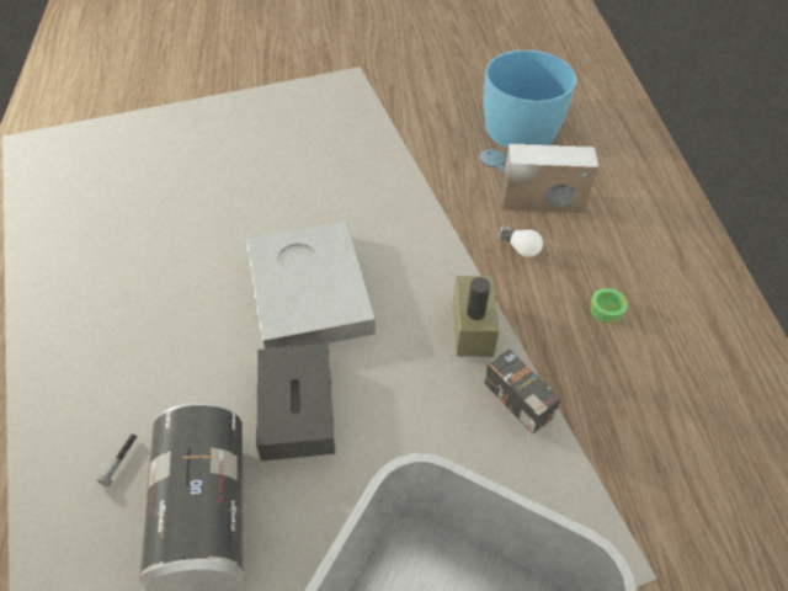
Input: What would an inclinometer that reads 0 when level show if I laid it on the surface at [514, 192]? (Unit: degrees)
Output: Approximately 90°
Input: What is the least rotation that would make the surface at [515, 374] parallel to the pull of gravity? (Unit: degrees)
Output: Approximately 90°
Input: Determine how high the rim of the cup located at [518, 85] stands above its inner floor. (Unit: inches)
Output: Approximately 2.7 inches
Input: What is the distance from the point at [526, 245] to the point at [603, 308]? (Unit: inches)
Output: Approximately 3.7 inches
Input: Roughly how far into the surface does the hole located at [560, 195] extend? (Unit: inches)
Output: Approximately 1.1 inches
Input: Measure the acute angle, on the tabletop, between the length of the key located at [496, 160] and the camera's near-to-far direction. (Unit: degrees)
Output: Approximately 27°
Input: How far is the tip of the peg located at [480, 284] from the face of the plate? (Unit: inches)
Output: Approximately 1.5 inches
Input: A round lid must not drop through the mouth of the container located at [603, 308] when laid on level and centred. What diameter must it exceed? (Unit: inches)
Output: Approximately 1.0 inches
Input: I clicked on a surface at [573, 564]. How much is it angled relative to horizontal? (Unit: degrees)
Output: Approximately 90°
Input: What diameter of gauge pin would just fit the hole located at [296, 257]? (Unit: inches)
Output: Approximately 1.4 inches
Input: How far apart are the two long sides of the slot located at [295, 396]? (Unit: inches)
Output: Approximately 0.3 inches
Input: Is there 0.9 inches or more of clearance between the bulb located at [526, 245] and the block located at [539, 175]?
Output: Yes
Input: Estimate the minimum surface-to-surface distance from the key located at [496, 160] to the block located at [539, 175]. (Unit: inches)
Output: Approximately 0.9 inches
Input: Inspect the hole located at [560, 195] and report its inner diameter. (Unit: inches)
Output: Approximately 1.2 inches
